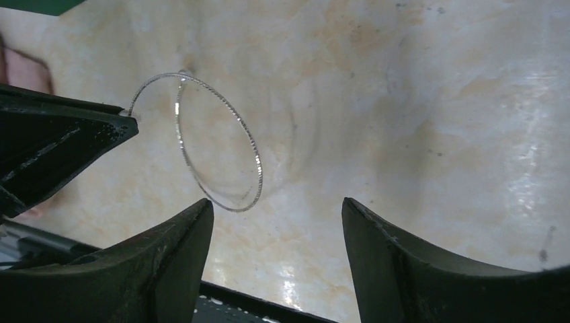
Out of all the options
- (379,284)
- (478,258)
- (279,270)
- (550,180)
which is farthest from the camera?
(279,270)

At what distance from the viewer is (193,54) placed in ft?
0.74

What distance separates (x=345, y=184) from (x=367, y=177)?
0.02 m

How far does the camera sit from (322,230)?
0.21 meters

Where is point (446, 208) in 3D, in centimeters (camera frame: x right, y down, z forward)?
(9.5, 2.7, 17.1)

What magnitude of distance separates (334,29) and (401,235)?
0.13 meters

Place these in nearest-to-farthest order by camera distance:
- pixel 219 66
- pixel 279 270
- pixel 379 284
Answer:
pixel 379 284, pixel 219 66, pixel 279 270

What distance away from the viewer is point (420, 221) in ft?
0.59

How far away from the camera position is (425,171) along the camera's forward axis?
171 mm

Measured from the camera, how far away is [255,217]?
240 mm

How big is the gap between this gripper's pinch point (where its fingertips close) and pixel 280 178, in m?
0.07

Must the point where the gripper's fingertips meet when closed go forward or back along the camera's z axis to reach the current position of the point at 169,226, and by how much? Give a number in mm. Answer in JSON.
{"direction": "back", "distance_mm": 48}

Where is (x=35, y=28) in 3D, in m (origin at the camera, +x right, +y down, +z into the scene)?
(-0.274, -0.148, 0.315)

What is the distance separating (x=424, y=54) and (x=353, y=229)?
0.335 feet

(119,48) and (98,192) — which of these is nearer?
(119,48)

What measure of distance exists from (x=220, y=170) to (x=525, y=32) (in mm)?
211

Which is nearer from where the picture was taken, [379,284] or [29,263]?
[379,284]

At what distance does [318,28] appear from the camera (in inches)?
6.99

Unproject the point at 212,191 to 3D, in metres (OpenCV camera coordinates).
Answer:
(-0.064, 0.025, 0.256)

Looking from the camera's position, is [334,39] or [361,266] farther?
[334,39]

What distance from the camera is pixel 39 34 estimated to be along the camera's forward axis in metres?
0.31

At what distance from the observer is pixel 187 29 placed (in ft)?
0.73

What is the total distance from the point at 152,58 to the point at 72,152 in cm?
11.0

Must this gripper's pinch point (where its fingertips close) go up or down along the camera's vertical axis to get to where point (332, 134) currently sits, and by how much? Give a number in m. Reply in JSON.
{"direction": "up", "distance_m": 0.039}

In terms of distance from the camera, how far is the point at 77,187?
362 mm

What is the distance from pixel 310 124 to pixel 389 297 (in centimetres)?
13.0

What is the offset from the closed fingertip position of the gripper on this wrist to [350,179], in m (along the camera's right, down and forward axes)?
(0.047, -0.010, 0.045)
